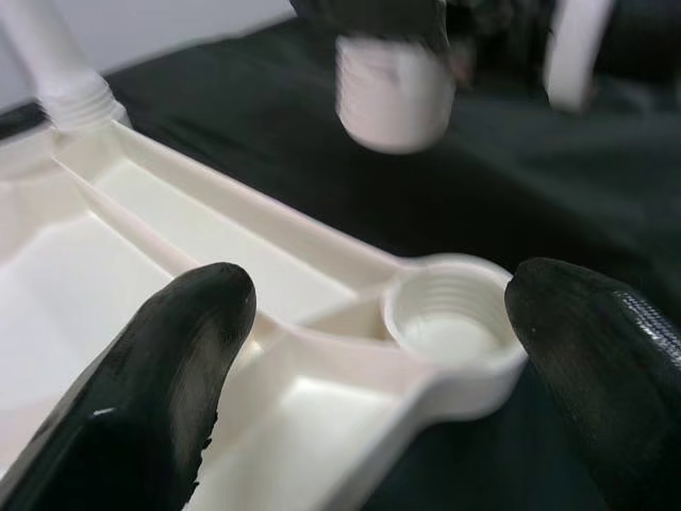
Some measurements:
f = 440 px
At what distance from the camera does the spot at (599, 23) appear?
[A] 14.0 cm [B] 8.3 cm [C] 5.0 cm
A
Determine whether the spot at (160, 359) is located at a distance greater than 10 cm from the camera.
[A] No [B] Yes
A
Check whether the spot at (83, 145) lies at a greater depth than the spot at (281, 273).
[A] No [B] Yes
B
